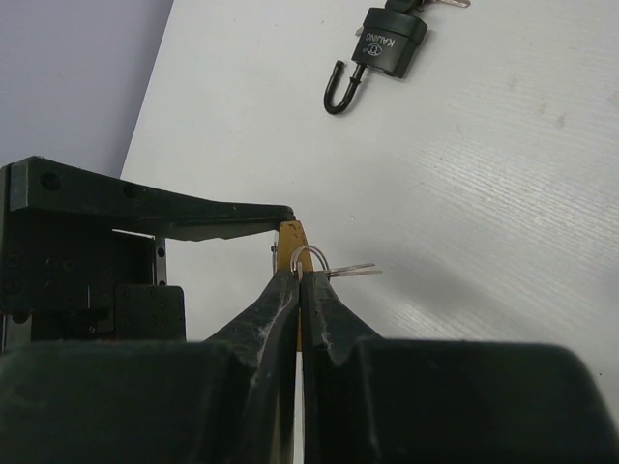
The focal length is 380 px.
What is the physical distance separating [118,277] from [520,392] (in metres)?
0.195

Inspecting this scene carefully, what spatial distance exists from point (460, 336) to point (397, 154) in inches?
6.43

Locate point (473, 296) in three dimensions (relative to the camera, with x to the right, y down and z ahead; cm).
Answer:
(12.8, 5.2, 29.0)

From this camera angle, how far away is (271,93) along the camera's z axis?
45.7 centimetres

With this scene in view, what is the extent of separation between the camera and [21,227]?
14.9 cm

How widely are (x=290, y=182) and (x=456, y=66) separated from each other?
199mm

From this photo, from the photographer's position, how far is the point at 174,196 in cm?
18.1

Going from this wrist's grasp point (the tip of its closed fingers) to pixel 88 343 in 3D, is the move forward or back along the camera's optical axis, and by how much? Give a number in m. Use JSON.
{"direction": "back", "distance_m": 0.117}

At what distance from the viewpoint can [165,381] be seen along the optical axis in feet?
0.101

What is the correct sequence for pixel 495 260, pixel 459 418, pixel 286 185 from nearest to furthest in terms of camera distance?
pixel 459 418 < pixel 495 260 < pixel 286 185

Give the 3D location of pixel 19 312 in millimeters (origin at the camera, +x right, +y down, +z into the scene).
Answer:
(-112, 33, 146)

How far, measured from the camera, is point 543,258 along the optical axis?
0.263 meters

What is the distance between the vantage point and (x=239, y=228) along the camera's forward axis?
199mm

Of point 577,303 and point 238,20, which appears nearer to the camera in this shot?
point 577,303

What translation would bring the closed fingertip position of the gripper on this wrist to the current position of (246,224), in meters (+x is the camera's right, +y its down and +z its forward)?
(-0.029, -0.021, 0.045)

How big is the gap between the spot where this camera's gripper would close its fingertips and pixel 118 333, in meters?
0.098

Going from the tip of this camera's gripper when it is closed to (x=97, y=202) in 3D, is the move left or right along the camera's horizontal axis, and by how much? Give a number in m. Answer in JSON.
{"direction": "left", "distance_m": 0.087}

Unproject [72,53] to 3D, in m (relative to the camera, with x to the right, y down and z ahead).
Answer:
(-0.375, -0.280, 0.599)

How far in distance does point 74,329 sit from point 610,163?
322 millimetres

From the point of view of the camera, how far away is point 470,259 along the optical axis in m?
0.294

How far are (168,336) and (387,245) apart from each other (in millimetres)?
204

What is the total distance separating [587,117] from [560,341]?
0.499ft

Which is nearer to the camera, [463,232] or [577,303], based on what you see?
[577,303]

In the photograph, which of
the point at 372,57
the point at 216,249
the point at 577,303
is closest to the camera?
the point at 577,303

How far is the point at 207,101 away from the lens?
0.543 m

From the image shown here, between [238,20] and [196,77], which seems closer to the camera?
[238,20]

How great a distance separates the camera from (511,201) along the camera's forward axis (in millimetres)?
279
